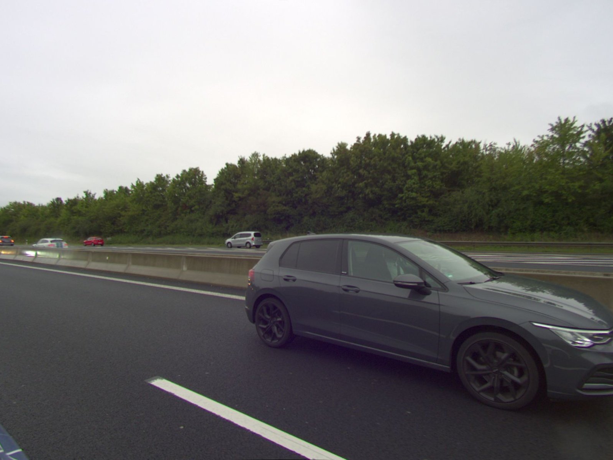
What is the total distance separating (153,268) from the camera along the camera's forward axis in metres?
12.9

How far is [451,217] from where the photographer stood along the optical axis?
1543 inches

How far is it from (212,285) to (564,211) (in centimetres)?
3505

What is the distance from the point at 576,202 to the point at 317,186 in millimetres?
25037

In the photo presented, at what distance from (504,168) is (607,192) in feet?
26.5

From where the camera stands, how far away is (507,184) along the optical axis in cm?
3814

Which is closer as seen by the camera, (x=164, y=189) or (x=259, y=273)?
(x=259, y=273)

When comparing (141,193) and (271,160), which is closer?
(271,160)

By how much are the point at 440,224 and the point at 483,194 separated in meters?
4.79

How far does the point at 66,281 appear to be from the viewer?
40.3 ft

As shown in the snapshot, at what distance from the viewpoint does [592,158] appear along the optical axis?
116ft

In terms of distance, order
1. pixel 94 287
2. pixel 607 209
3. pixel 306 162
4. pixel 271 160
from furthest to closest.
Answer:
1. pixel 271 160
2. pixel 306 162
3. pixel 607 209
4. pixel 94 287

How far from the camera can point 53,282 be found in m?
12.0

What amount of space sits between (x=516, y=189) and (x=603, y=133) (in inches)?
387

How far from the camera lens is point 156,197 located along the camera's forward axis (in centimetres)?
6514

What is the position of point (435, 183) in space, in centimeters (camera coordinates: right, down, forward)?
(1345, -478, 4083)

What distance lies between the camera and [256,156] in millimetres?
56617

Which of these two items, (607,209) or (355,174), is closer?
(607,209)

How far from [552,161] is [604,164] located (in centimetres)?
407

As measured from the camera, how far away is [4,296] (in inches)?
370

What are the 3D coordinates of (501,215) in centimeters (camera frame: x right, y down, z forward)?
(1820, -135, 3681)

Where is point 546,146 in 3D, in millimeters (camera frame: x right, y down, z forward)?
(21912, -7458, 36189)

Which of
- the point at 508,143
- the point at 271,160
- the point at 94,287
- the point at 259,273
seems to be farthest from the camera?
the point at 271,160
